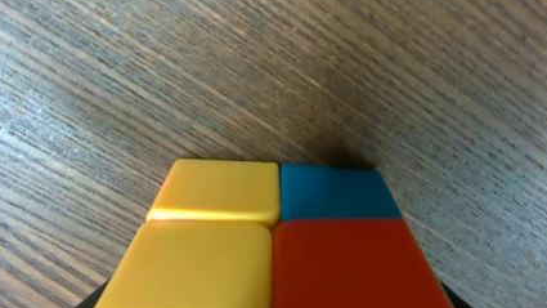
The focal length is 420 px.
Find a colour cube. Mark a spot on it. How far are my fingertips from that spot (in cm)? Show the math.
Where the fingertips would meet: pixel (274, 270), depth ≈ 9.5 cm
Colour cube: pixel (236, 284), depth ≈ 6.4 cm
Ahead = object depth − fingertip depth = 6.4 − 9.5 = -3.1 cm
Right of the fingertips ≈ -0.6 cm
Down from the fingertips ≈ -0.9 cm
Distance = √(ahead² + right² + down²) = √((-3.1)² + (-0.6)² + (-0.9)²) = 3.3 cm
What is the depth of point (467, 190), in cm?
10.3
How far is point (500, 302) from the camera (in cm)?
11.4
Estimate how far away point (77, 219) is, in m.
0.105
